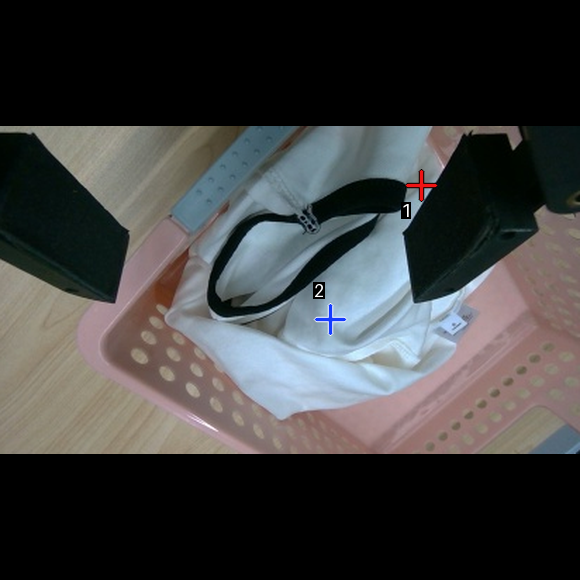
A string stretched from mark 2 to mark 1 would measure 0.082m.
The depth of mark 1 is 0.152m.
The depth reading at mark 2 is 0.160m.
